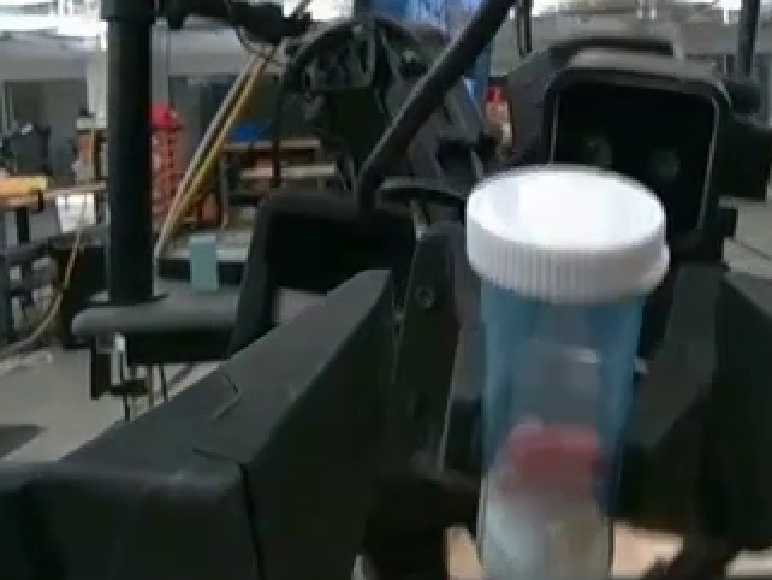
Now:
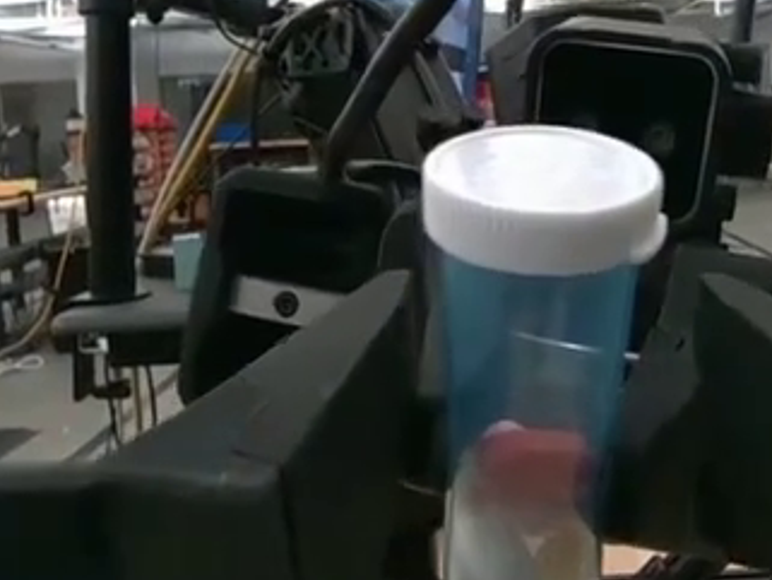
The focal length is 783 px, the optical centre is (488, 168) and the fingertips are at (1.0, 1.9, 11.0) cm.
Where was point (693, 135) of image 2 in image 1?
[696, 164]
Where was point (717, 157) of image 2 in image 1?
[719, 184]
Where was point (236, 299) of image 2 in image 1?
[277, 310]
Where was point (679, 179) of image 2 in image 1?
[683, 204]
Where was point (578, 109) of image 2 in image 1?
[591, 135]
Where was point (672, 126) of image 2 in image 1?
[676, 154]
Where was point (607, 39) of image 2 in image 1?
[619, 76]
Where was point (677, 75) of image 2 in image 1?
[681, 109]
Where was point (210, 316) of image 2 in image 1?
[255, 326]
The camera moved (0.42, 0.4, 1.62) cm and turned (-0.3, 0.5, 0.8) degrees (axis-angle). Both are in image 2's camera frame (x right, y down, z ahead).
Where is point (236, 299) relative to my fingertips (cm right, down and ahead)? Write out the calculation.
Same point in image 1: (277, 310)
Lens distortion: small
Without the rotation = (277, 310) rotated by (0.3, -0.5, -0.8) degrees = (272, 309)
Disparity in x = 272 - 236 = 36 px
Pixels from centre = 272 - 488 = -216 px
Depth = (focal length * move right - pixels from centre * move ahead) / disparity = (783 * 0.42 - (-216) * 1.62) / 36 = (328.86 - (-349.92)) / 36 = 678.78 / 36 = 18.9 cm
Right of the camera = (x - centre x) * depth / focal length = (236 - 488) * 18.9 / 783 = -6.1 cm
Down from the camera = (y - centre y) * depth / focal length = (299 - 168) * 18.9 / 783 = 3.2 cm
Offset = (right, down, depth) - fingertips = (-6.1, 3.2, 18.9) - (1.0, 1.9, 11.0) = (-7.1, 1.3, 7.9) cm
Is that point where the fingertips would close? no
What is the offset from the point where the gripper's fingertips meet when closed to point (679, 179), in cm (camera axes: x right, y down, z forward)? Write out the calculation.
Same point in image 1: (683, 204)
Lens distortion: small, but the parallax is too slight for a reliable depth
Depth ≈ 18.7 cm
Right of the camera = (x - centre x) * depth / focal length = (679 - 488) * 18.7 / 783 = 4.6 cm
Down from the camera = (y - centre y) * depth / focal length = (179 - 168) * 18.7 / 783 = 0.3 cm
Offset = (right, down, depth) - fingertips = (4.6, 0.3, 18.7) - (1.0, 1.9, 11.0) = (3.6, -1.6, 7.7) cm
Is that point where the fingertips would close? no
